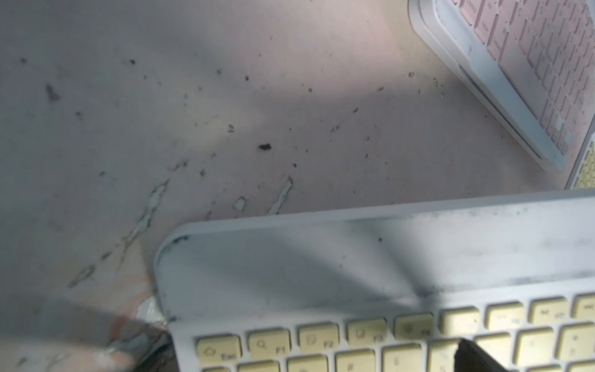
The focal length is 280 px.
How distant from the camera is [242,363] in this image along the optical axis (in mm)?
96

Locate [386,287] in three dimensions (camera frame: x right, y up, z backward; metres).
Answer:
(0.030, -0.032, -0.093)

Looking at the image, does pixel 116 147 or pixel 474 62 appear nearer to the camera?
pixel 116 147

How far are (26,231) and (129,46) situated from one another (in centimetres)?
4.9

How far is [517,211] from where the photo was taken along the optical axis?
0.288 feet

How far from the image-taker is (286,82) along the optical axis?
100 millimetres

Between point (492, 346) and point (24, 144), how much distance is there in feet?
0.495

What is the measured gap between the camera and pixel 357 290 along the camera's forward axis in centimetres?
9.3

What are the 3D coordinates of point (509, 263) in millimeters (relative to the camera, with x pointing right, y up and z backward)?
(73, -25, -91)

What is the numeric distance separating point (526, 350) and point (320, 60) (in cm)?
12.6

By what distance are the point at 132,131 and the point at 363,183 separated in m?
0.091

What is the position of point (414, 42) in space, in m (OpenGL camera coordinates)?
(0.055, 0.063, -0.128)

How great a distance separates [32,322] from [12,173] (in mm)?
36

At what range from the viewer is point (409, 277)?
3.63 inches

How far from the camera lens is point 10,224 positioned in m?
0.071

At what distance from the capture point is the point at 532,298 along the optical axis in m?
0.094

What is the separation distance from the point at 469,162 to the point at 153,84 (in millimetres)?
178

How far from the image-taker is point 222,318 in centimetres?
9.3

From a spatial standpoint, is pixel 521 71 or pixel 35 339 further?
pixel 521 71

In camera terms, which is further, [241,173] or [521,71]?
[521,71]

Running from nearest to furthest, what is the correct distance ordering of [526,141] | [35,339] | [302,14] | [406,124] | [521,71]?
[35,339], [302,14], [406,124], [521,71], [526,141]

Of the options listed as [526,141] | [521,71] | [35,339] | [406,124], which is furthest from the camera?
[526,141]

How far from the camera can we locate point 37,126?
70mm
